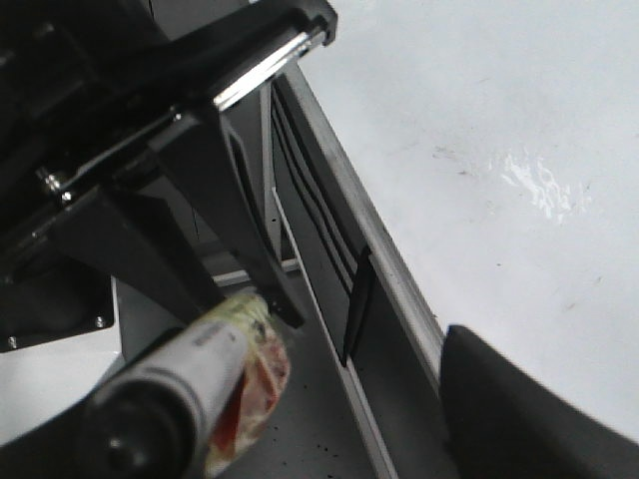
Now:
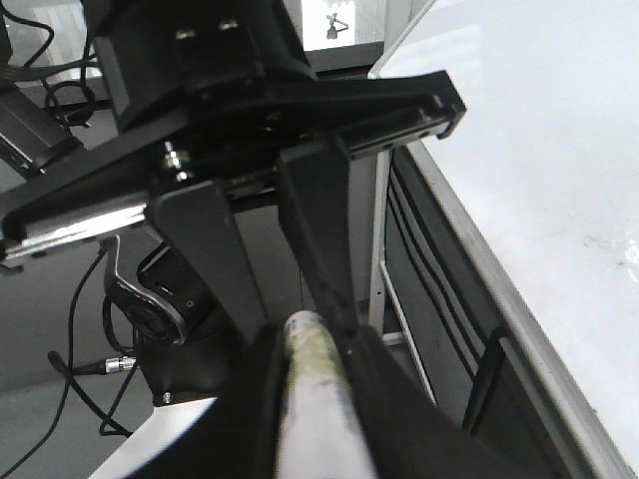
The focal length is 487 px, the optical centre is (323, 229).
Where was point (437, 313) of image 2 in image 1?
[320, 235]
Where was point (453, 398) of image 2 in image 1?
[337, 316]
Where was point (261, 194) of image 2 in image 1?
moved
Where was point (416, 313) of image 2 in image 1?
[304, 237]
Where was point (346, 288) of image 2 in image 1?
moved
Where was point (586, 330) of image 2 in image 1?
[431, 240]
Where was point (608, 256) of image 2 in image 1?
[453, 166]
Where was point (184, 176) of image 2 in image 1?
moved
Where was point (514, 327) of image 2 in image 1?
[370, 243]
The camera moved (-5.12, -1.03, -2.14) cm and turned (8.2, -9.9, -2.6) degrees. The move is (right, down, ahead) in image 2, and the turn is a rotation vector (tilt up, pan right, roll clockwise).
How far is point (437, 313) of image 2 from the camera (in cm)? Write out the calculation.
In image 1: (320, 235)
Lens distortion: small
With the camera's turn undone = (320, 235) rotated by (-8.2, 9.9, 2.6) degrees = (404, 308)
Parallax in x = 404 - 437 = -33 px
Pixels from centre = 404 - 323 = 81 px
Depth = (focal length * move right - pixels from centre * move ahead) / parallax = (487 * (-5.12) - 81 * (-2.14)) / (-33) = (-2493.44 - (-173.34)) / (-33) = -2320.1 / (-33) = 70.3 cm
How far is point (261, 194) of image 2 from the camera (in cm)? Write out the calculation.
In image 1: it moved, so can't triangulate
Depth by eye ~ 17.1 cm
